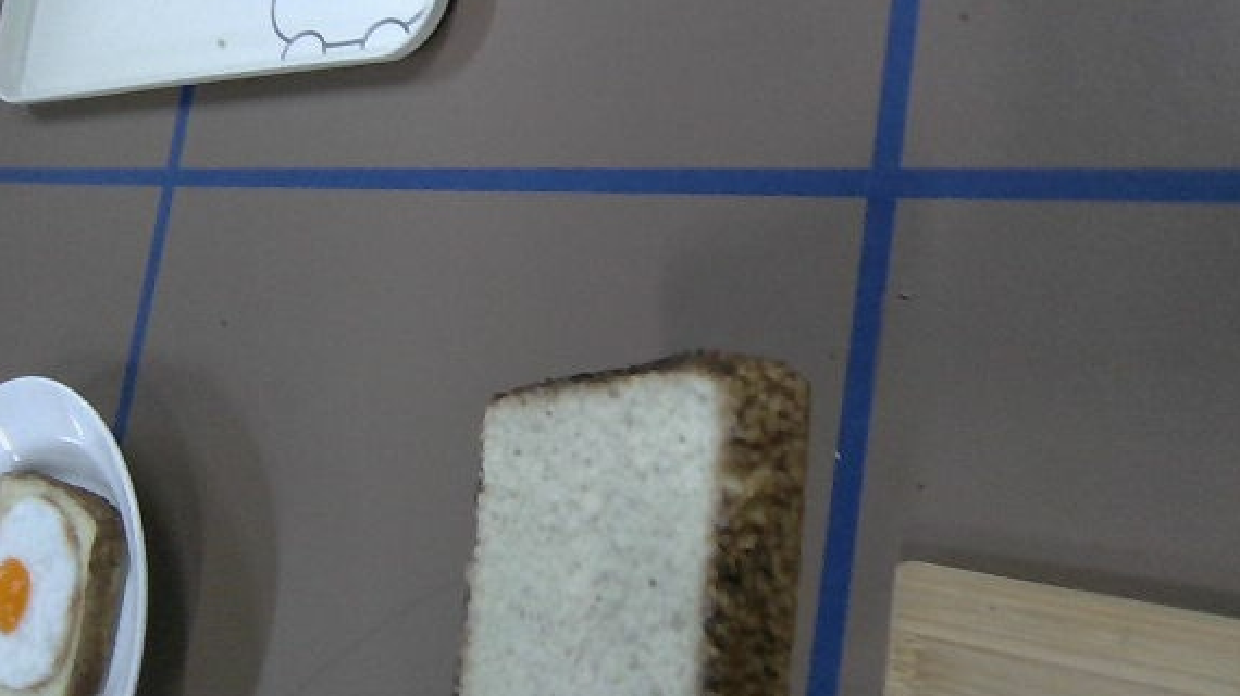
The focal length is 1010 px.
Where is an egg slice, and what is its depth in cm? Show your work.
Position in the image: (22, 625)
Opposite edges: (8, 687), (51, 502)
Apparent size = √((51 - 8)² + (687 - 502)²) = 190 px
Real size ≈ 9.0 cm
Distance = focal length × real size / apparent size = 1010 × 9.0 / 190 = 47.8 cm
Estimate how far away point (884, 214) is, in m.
0.340
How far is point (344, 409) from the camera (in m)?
0.451
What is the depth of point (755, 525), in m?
0.170
